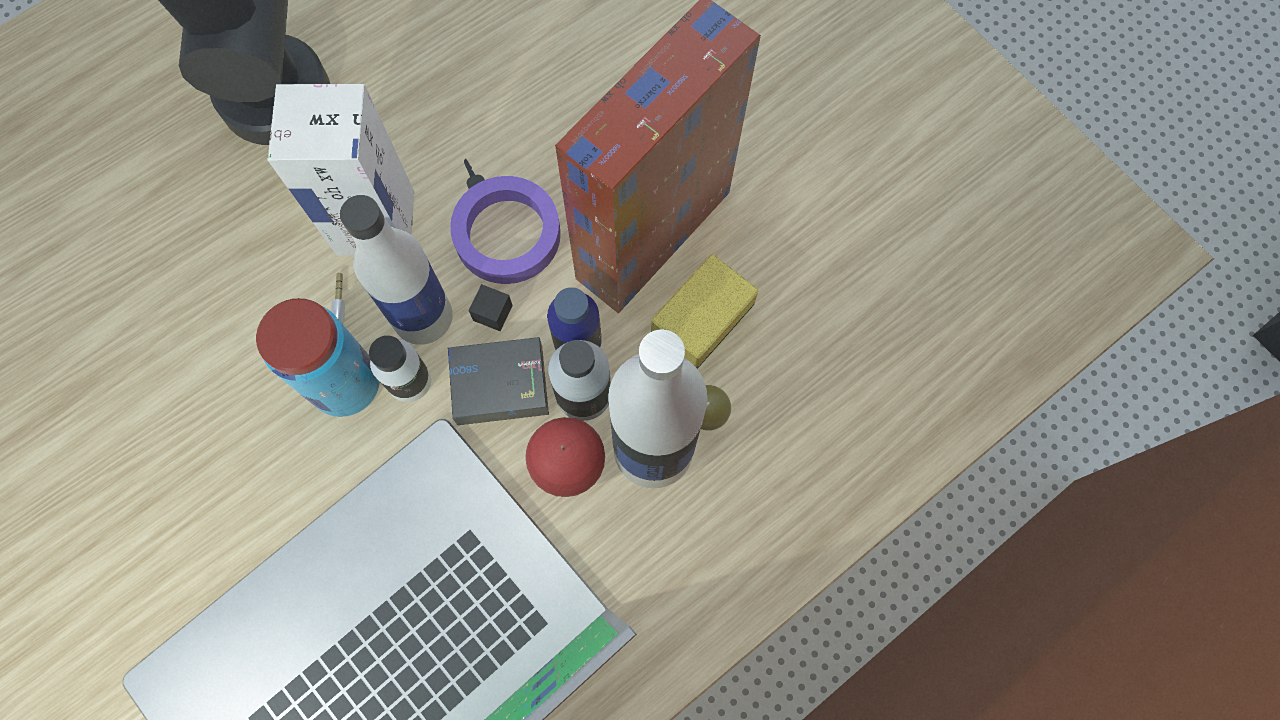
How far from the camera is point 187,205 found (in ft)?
3.287

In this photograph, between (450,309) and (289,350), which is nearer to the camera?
(289,350)

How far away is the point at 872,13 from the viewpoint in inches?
42.32

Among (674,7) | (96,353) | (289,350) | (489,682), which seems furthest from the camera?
(674,7)

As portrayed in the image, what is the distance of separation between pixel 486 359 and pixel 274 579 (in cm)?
27.3

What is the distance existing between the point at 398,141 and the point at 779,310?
43.4 cm

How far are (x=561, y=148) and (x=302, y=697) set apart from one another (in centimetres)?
52.2

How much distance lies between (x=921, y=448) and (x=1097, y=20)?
125.4 cm

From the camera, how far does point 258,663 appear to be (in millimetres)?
858

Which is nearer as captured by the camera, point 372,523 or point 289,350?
point 289,350

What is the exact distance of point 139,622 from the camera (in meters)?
0.879

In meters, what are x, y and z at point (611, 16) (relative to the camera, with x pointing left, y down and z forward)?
(0.031, -0.376, 1.072)

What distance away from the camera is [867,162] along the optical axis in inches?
40.17

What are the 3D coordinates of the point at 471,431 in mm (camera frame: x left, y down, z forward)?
(160, 68, 933)

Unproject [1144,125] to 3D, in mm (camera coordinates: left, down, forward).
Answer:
(-891, -414, 1730)

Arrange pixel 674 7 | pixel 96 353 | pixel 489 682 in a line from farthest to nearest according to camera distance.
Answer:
1. pixel 674 7
2. pixel 96 353
3. pixel 489 682

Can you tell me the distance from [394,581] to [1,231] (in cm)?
55.0

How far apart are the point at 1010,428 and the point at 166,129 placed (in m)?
0.910

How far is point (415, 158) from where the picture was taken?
40.12 inches

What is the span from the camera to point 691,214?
94.3 cm

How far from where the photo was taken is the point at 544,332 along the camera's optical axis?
963 millimetres

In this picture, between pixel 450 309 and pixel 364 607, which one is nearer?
pixel 364 607

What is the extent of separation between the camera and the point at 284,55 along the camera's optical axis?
38.08 inches
